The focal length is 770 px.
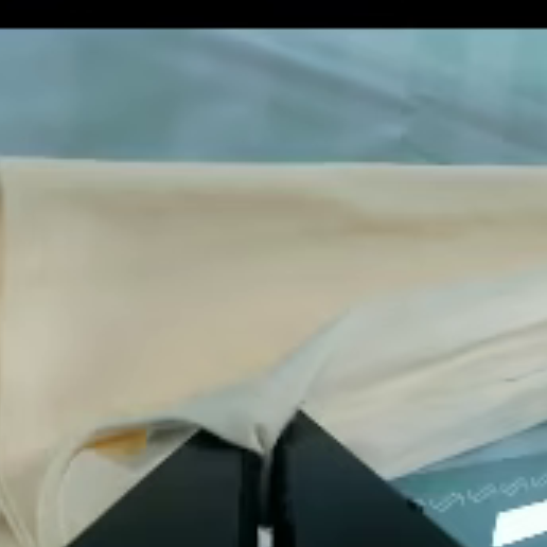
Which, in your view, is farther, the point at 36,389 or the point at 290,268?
the point at 290,268

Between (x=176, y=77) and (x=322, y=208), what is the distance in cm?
8.0

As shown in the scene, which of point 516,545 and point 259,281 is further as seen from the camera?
point 516,545

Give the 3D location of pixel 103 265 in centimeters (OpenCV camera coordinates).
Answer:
(-5.5, -0.3, 25.0)

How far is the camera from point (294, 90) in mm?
299

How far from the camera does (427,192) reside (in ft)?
1.141

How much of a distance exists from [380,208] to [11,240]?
159 millimetres

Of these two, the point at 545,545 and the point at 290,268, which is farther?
the point at 545,545

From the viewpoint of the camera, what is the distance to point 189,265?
10.67 inches

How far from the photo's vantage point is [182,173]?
0.265 m

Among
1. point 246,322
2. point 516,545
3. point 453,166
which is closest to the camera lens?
point 246,322

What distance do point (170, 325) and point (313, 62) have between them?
0.394 ft

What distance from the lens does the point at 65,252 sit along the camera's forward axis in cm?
24.1

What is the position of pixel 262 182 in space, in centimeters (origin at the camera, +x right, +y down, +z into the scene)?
(-0.4, -3.4, 28.7)

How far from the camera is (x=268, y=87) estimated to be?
29.1 cm

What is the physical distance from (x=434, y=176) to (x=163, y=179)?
14.3 cm

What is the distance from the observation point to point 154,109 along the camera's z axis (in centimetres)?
25.9

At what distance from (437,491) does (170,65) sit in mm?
261

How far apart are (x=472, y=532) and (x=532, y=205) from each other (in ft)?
0.611

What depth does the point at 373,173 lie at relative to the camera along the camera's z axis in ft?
1.067

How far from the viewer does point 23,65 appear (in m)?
0.229

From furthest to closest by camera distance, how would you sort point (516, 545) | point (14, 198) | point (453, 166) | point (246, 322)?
point (516, 545) > point (453, 166) > point (246, 322) > point (14, 198)

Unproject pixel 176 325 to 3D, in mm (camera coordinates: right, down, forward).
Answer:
(-34, 19, 269)
